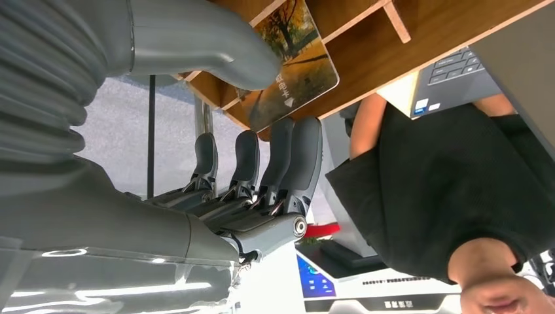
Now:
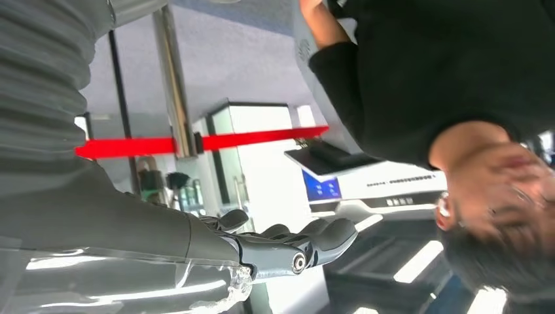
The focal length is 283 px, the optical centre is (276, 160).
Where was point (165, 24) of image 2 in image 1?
[206, 130]
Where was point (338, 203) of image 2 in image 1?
[332, 301]
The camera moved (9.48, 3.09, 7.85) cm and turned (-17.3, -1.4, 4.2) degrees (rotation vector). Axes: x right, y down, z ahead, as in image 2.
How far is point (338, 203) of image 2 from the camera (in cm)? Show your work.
Match in image 1: (332, 301)
Lens distortion: small
Corrected for the turn = (332, 301) rotated by (17.3, 1.4, -4.2) degrees = (340, 202)
Parallax in x = 340 − 338 = 2 px, too small to triangulate
Depth ≈ 837.6 cm
